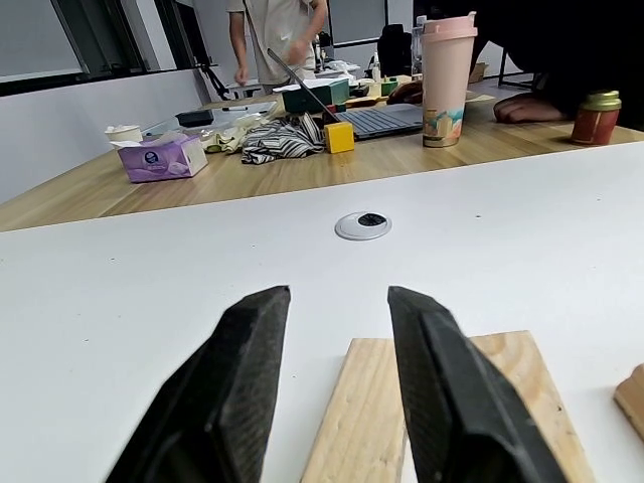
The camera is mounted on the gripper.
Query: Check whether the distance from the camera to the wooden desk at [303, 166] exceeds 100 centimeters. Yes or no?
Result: No.
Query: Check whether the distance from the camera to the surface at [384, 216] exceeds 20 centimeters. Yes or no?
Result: Yes.
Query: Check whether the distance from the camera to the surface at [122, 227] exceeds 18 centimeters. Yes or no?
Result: Yes.
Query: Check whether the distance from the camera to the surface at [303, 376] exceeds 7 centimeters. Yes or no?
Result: Yes.
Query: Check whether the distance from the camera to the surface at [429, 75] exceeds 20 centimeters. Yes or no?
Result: Yes.
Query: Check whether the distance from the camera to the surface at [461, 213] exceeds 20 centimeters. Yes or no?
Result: Yes.
